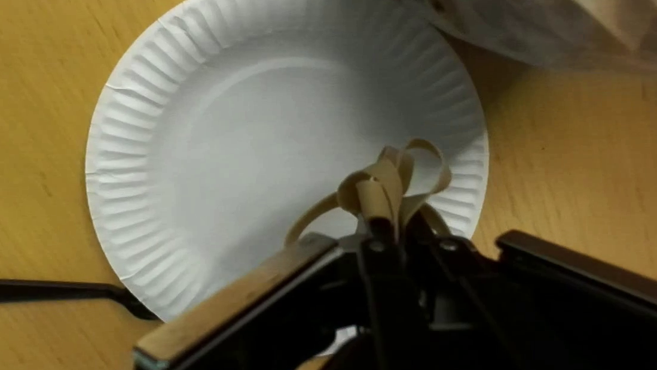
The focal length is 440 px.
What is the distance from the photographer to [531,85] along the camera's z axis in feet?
0.863

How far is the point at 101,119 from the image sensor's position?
0.228 metres

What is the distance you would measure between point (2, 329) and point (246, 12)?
0.804 feet

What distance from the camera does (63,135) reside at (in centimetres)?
23.7

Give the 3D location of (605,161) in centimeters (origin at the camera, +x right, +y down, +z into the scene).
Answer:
(17.5, -1.5, 28.4)

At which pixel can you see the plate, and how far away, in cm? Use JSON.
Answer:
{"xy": [244, 146], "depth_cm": 25.3}

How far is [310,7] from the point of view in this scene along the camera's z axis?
0.748 feet

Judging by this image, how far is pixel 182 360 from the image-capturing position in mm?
82

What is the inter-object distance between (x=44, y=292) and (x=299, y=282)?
0.227 m

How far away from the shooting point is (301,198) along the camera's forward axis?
267 millimetres

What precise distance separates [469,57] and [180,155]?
0.175 metres

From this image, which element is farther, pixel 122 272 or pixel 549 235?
pixel 549 235

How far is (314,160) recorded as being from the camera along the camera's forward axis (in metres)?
0.261

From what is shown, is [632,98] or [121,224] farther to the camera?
[632,98]

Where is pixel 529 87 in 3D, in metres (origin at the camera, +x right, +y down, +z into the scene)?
(0.119, -0.058, 0.263)

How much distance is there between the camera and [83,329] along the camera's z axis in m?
0.275

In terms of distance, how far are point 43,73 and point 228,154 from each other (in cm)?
10.4
